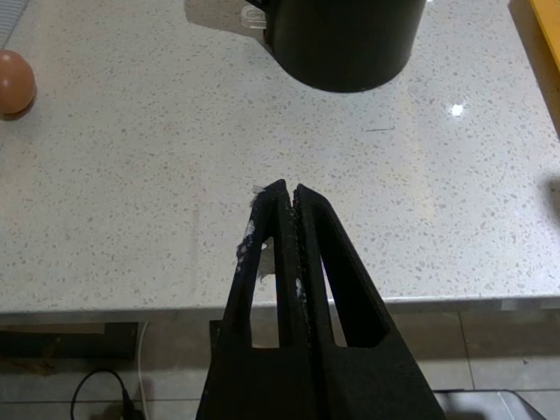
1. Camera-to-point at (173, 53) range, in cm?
45.9 centimetres
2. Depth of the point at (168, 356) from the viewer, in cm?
113.2 centimetres
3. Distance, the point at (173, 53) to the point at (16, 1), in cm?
18.7 centimetres
